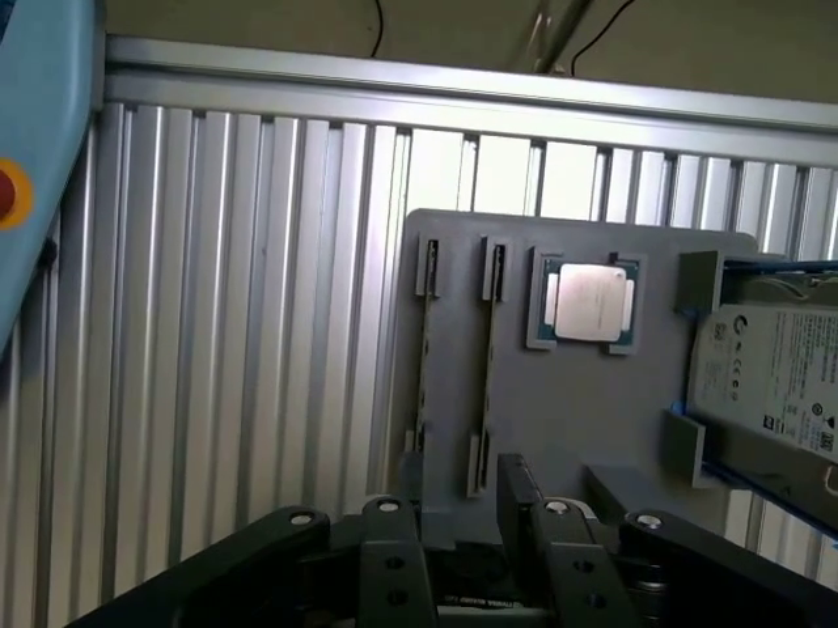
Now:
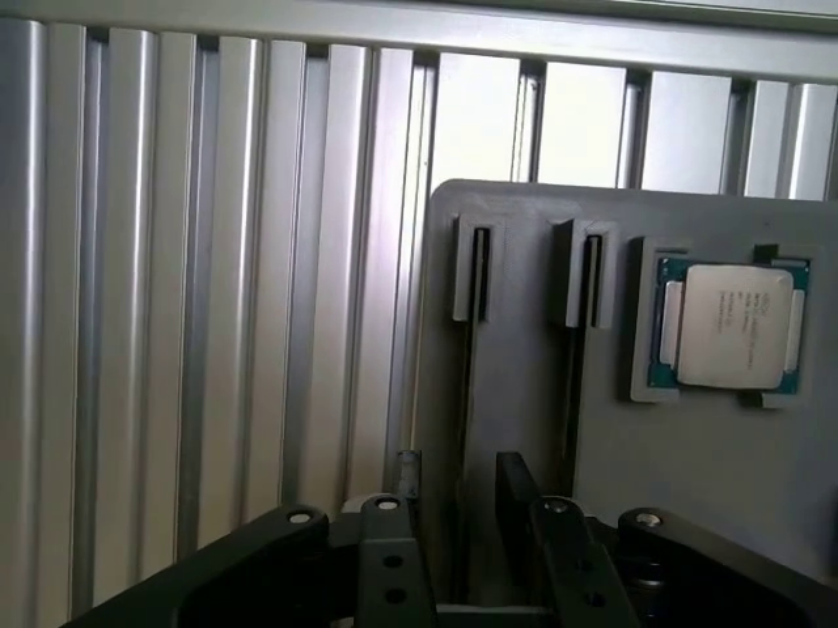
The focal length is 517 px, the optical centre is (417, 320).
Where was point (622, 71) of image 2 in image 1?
[528, 141]
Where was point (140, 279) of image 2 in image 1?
[221, 269]
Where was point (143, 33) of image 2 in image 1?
[227, 114]
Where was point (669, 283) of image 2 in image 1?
[550, 275]
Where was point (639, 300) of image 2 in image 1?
[531, 285]
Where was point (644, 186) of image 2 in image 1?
[541, 213]
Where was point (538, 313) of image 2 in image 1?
[472, 293]
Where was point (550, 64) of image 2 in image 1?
[482, 136]
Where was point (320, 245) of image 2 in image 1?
[335, 249]
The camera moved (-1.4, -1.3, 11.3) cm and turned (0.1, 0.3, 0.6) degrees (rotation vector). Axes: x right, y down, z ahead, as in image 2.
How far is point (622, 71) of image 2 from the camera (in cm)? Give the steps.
Match in image 1: (528, 141)
Lens distortion: small
Without the rotation = (528, 141) rotated by (-0.1, -0.3, -0.6) degrees = (523, 141)
Parallax in x = 523 - 622 = -99 px
Pixels from centre = 523 - 417 = 106 px
Depth = (focal length * move right - pixels from centre * move ahead) / parallax = (517 * (-1.4) - 106 * 11.3) / (-99) = (-723.8 - 1197.8) / (-99) = -1921.6 / (-99) = 19.4 cm
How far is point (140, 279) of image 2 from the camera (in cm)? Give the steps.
Match in image 1: (221, 269)
Lens distortion: small
Without the rotation = (221, 269) rotated by (-0.1, -0.3, -0.6) degrees = (217, 272)
Parallax in x = 217 - 140 = 77 px
Pixels from centre = 217 - 417 = -200 px
Depth = (focal length * move right - pixels from centre * move ahead) / parallax = (517 * (-1.4) - (-200) * 11.3) / 77 = (-723.8 - (-2260)) / 77 = 1536.2 / 77 = 20.0 cm
